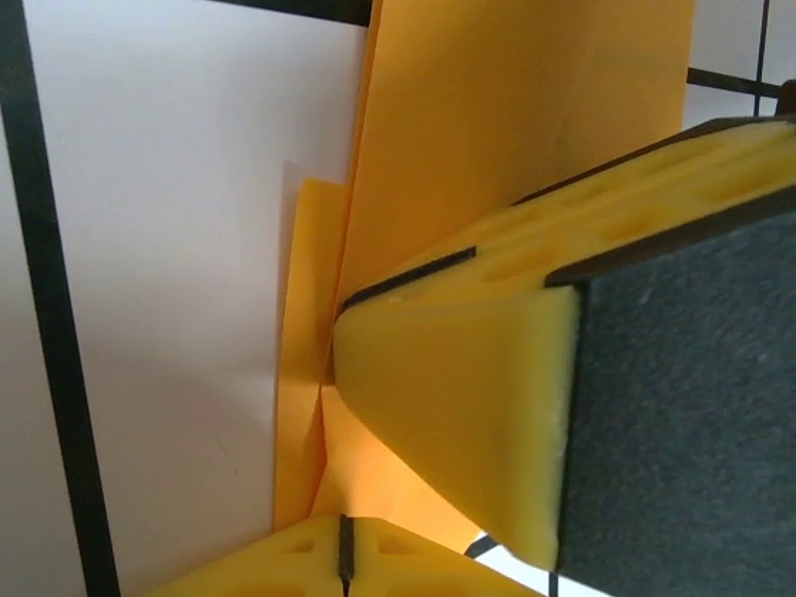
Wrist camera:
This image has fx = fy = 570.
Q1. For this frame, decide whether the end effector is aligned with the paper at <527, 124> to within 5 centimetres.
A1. No.

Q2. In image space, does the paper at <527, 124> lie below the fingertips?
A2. No.

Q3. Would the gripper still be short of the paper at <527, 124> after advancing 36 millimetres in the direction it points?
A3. Yes.

